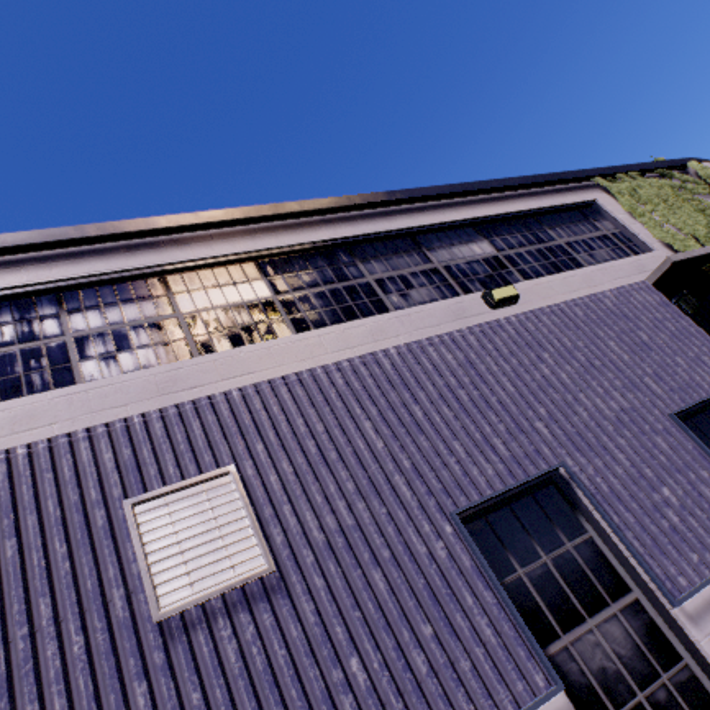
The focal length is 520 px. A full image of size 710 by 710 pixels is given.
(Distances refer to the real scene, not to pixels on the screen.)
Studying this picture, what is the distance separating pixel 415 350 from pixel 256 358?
1957mm

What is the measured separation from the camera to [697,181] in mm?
11855

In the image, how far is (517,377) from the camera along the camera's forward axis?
21.7 feet

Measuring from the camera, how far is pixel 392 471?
5315 millimetres

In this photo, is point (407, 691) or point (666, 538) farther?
point (666, 538)

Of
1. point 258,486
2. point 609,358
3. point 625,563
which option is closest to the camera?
point 258,486

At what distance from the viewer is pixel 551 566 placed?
5345mm

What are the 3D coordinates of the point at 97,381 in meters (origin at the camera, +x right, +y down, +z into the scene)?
(-2.55, 0.25, 4.98)

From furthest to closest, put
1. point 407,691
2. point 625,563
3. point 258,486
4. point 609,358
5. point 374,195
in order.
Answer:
point 374,195 → point 609,358 → point 625,563 → point 258,486 → point 407,691

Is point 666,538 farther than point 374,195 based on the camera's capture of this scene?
No

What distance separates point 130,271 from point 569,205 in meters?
7.87

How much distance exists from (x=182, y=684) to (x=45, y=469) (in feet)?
6.74

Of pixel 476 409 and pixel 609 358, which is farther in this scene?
pixel 609 358

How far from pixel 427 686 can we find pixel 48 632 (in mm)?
2842

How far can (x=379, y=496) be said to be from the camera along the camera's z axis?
5107 mm

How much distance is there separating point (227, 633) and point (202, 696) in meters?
0.42

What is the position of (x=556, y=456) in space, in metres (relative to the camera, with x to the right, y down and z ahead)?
(2.16, 1.08, 6.02)

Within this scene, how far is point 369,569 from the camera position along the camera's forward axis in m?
4.64

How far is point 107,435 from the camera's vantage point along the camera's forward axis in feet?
15.3

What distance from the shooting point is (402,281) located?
24.4 feet

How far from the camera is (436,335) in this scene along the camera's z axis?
22.0 ft

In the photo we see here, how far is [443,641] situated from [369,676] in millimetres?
690

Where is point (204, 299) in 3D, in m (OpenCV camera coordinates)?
(-1.85, -0.69, 6.22)
